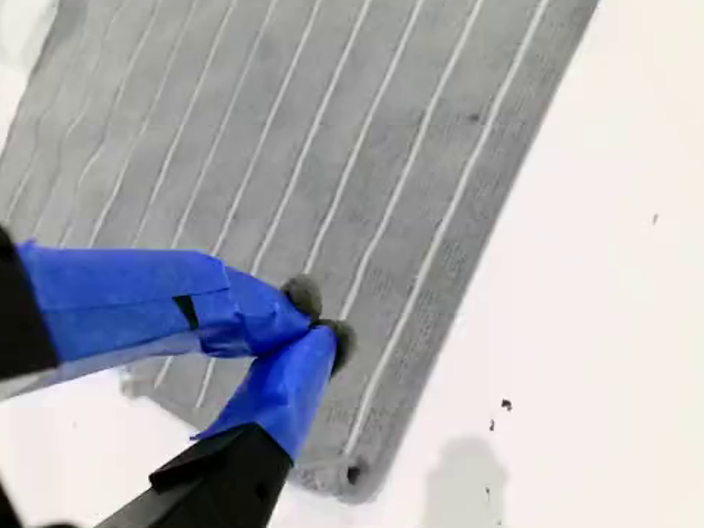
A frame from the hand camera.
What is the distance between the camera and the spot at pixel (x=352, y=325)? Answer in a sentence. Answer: The distance between the lens and the spot at pixel (x=352, y=325) is 10.2 inches.
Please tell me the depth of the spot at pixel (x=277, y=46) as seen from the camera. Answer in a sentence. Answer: From the viewpoint of this photo, the spot at pixel (x=277, y=46) is 12.1 inches away.
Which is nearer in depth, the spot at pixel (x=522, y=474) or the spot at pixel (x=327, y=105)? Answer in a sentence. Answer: Looking at the spot at pixel (x=522, y=474) and the spot at pixel (x=327, y=105), what sits nearer the lens is the spot at pixel (x=522, y=474).
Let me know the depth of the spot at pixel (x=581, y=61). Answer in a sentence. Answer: The distance between the lens and the spot at pixel (x=581, y=61) is 9.1 inches.
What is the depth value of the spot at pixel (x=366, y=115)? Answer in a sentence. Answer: Along the camera's viewing axis, the spot at pixel (x=366, y=115) is 10.8 inches out.
